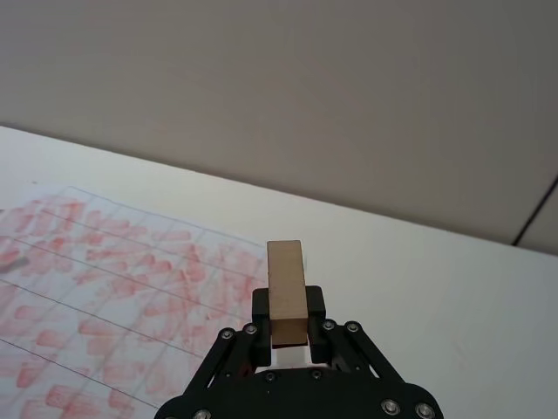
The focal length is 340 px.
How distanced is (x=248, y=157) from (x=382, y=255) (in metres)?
0.176

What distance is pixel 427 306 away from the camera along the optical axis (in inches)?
10.81

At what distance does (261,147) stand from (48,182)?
0.235 metres

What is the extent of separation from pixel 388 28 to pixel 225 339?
251 mm

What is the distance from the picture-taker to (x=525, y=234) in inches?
12.62

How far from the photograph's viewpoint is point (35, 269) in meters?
0.288

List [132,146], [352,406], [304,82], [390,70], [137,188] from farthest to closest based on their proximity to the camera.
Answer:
1. [132,146]
2. [137,188]
3. [304,82]
4. [390,70]
5. [352,406]

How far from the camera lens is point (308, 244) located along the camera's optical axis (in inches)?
12.58

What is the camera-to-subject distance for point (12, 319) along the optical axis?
253mm

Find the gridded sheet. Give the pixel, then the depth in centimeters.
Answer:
(104, 278), 28.3 centimeters

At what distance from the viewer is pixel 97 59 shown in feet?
1.234

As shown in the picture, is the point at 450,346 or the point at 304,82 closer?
the point at 450,346

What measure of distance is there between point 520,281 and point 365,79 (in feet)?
0.719

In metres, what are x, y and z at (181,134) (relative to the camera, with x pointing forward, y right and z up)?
(0.396, -0.113, 0.086)

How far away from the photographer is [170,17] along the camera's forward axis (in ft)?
1.040

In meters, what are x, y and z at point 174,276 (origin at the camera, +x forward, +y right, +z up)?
(0.288, -0.088, -0.056)

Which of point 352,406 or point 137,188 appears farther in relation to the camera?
point 137,188

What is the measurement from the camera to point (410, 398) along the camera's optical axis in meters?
0.100
